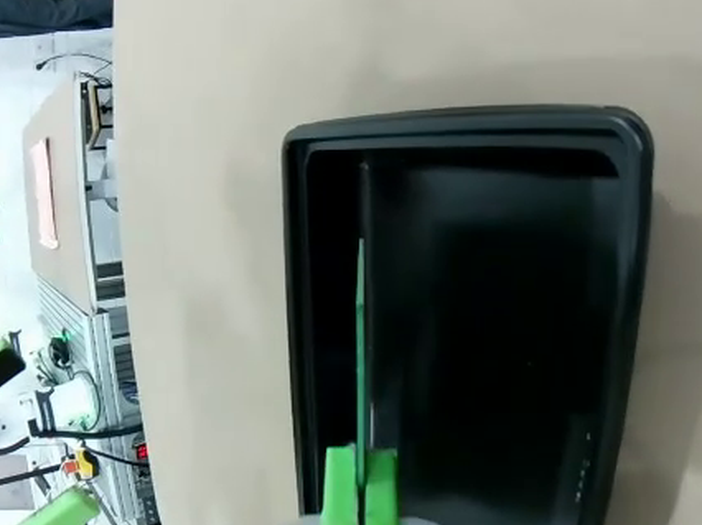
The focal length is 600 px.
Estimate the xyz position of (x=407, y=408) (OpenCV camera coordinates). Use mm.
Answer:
(22, 57, 224)

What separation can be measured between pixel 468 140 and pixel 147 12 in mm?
353

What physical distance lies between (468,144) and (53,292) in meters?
1.816

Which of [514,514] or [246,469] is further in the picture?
[246,469]

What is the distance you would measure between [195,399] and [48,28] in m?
2.683

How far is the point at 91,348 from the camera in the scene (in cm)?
136.8

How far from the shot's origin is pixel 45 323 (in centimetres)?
193.4

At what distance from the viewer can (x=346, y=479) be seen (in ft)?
0.427

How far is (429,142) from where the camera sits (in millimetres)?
168

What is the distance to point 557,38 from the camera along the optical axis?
15.9 centimetres

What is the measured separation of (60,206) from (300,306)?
4.921 feet

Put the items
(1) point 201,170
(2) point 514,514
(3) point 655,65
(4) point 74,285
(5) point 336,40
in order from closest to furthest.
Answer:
1. (3) point 655,65
2. (2) point 514,514
3. (5) point 336,40
4. (1) point 201,170
5. (4) point 74,285

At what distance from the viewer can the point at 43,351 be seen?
6.030 ft

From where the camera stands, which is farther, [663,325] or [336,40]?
[336,40]

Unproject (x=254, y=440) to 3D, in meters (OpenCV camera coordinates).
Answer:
(-0.058, 0.106, 0.340)

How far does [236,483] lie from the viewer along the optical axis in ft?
1.217

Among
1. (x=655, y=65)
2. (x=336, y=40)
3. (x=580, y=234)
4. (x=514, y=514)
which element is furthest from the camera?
(x=336, y=40)

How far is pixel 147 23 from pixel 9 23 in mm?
2469

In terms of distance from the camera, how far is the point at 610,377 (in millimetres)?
127

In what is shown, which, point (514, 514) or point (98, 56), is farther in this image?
point (98, 56)

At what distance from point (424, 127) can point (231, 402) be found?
250mm

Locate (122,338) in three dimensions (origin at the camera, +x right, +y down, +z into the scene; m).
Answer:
(-0.580, 0.184, 1.416)

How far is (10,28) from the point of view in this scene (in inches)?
88.71
